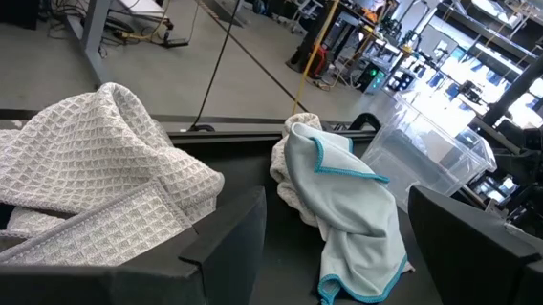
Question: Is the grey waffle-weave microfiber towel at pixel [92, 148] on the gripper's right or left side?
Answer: Left, no doubt.

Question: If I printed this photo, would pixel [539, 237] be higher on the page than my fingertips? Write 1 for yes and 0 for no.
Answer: 0.

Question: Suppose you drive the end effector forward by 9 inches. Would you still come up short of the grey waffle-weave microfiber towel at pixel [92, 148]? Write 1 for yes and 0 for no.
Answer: 0

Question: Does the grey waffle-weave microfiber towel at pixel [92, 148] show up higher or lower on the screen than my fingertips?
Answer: The grey waffle-weave microfiber towel at pixel [92, 148] is higher in the photo.

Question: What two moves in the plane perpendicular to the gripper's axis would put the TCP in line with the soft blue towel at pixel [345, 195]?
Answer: You'd move 1.2 inches to the right and 4.2 inches down.

